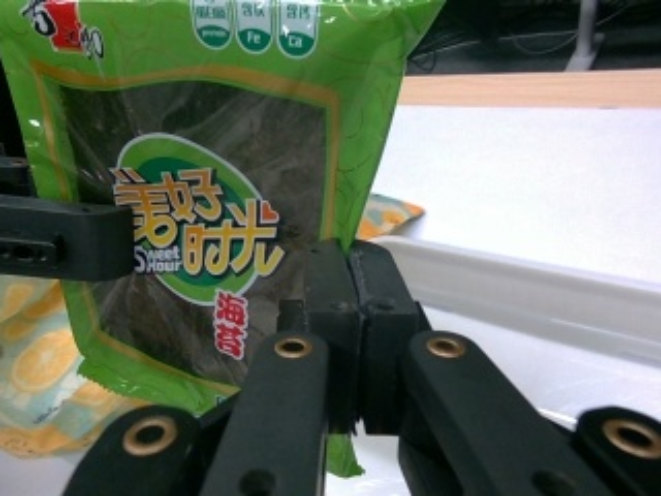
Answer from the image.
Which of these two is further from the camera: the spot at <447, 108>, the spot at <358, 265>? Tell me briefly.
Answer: I think the spot at <447, 108>.
